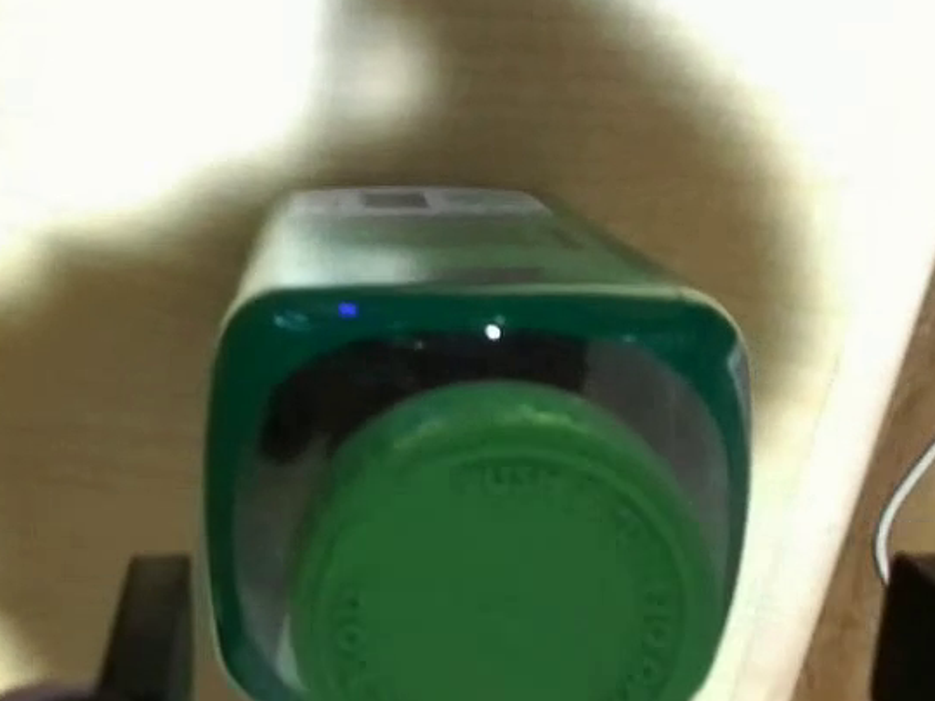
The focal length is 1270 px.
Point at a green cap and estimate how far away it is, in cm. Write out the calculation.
Pixel: (509, 609)
Edges: (292, 593), (719, 593)
Size in pixels = 719 - 292 = 427 px
Real size ≈ 5.6 cm
Depth = focal length · real size / size in pixels = 1270 · 5.6 / 427 = 16.7 cm
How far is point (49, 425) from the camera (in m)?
0.357
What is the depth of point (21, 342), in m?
0.349
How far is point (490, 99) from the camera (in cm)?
33.0
